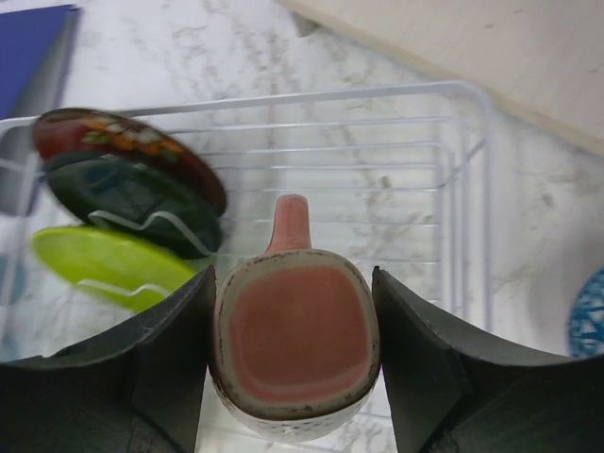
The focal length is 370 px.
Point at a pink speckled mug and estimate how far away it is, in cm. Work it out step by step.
Position in the image: (294, 368)
Endpoints: (225, 278), (375, 378)
Size in the image = √((375 − 225)² + (378 − 278)²) = 180 px
Actual size ≈ 5.0 cm
Distance = focal length × actual size / size in the image = 370 × 5.0 / 180 = 10.3 cm
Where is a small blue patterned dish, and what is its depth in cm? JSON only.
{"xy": [586, 320], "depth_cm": 21.9}
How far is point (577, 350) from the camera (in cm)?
22.0
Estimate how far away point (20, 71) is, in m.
0.43
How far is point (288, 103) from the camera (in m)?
0.37
